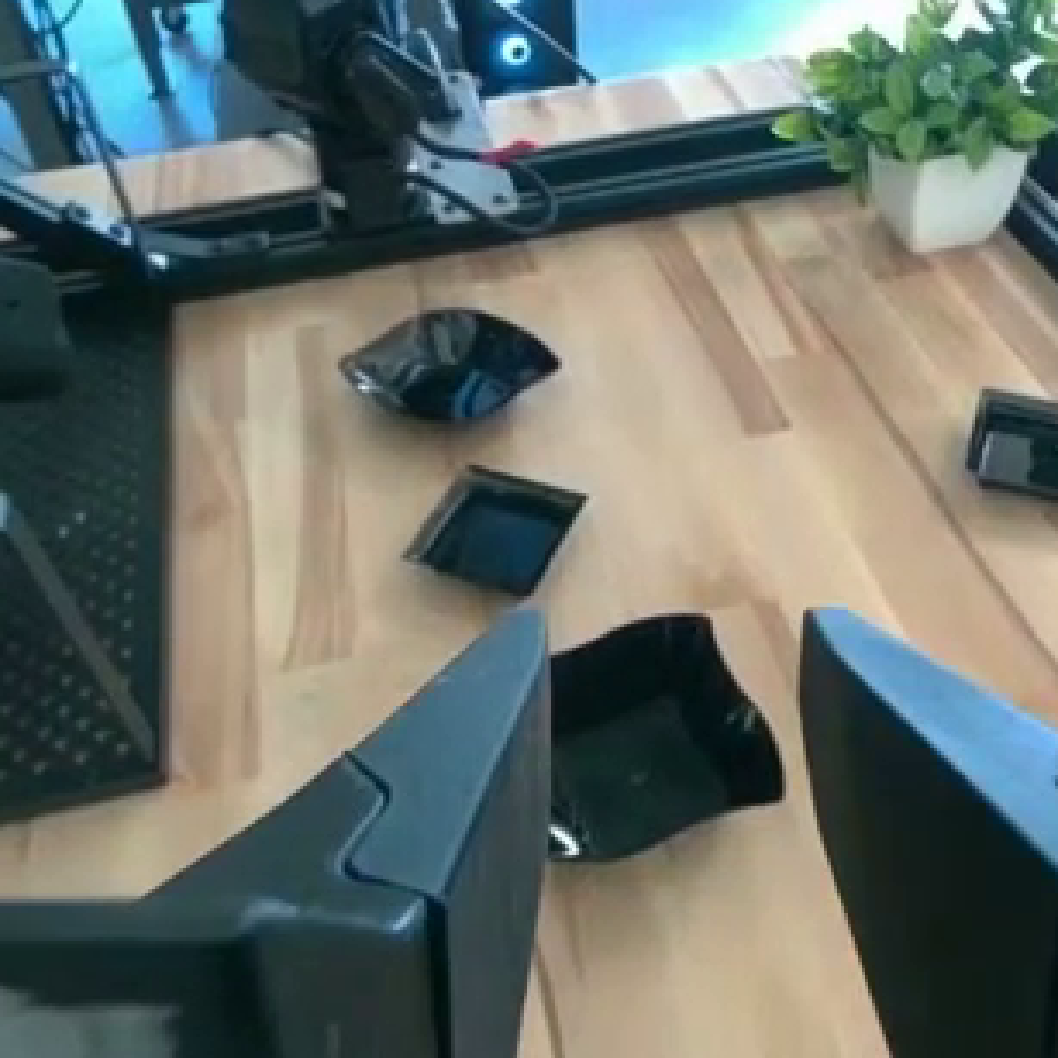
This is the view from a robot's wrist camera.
depth to the glossy black square mini plate at <487, 539>	0.499 metres
the glossy black square mini plate at <487, 539> breadth	0.058 metres
